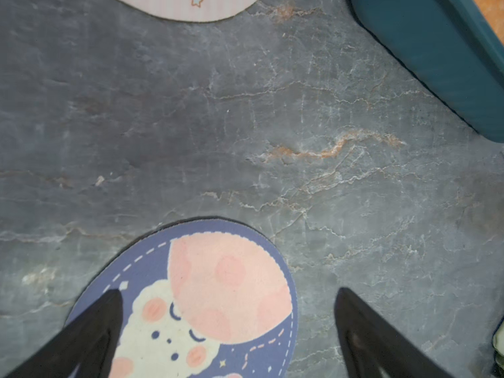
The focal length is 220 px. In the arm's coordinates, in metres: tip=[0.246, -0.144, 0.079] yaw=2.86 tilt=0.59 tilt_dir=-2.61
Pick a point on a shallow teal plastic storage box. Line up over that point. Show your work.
Shallow teal plastic storage box: at (422, 16)
Where the gripper would land: (181, 247)
Offset right in the picture ~ 0.160 m
Offset up in the picture ~ 0.152 m
Picture right, in the arm's axes = (cos(yaw), sin(yaw)) = (cos(2.86), sin(2.86)) = (-0.961, 0.278)
Picture up, in the arm's axes = (-sin(yaw), cos(yaw)) = (-0.278, -0.961)
Move = offset right * picture right + offset up * picture up = 0.160 * (-0.961, 0.278) + 0.152 * (-0.278, -0.961) = (-0.196, -0.102) m
Goal = tip + move = (0.246, -0.144) + (-0.196, -0.102) = (0.050, -0.246) m
Length of the move = sqrt((-0.196)**2 + (-0.102)**2) = 0.221 m
Lined up before the move (within 0.02 m)? 0.221 >= 0.02, so no
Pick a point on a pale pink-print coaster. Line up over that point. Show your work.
Pale pink-print coaster: at (187, 0)
Where the gripper would land: (181, 247)
Offset right in the picture ~ 0.004 m
Offset up in the picture ~ 0.154 m
Picture right, in the arm's axes = (cos(yaw), sin(yaw)) = (cos(2.86), sin(2.86)) = (-0.961, 0.278)
Picture up, in the arm's axes = (-sin(yaw), cos(yaw)) = (-0.278, -0.961)
Move = offset right * picture right + offset up * picture up = 0.004 * (-0.961, 0.278) + 0.154 * (-0.278, -0.961) = (-0.047, -0.147) m
Goal = tip + move = (0.246, -0.144) + (-0.047, -0.147) = (0.199, -0.291) m
Length of the move = sqrt((-0.047)**2 + (-0.147)**2) = 0.154 m
Lined up before the move (within 0.02 m)? 0.154 >= 0.02, so no
